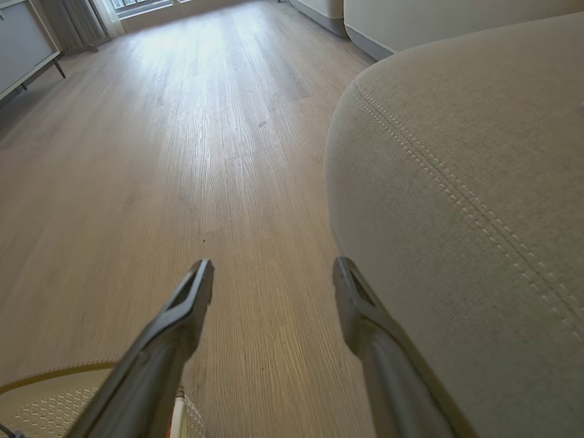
Question: How much distance separates the camera from the point at (x=364, y=182) in millimetres? Answer in JSON.
Answer: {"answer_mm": 304}

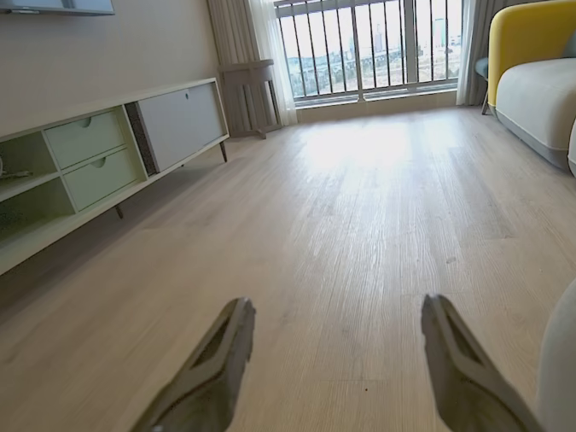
Question: How much distance separates the camera from the low cabinet at (x=1, y=190) in millimetres? Answer in JSON.
Answer: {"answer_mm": 1348}

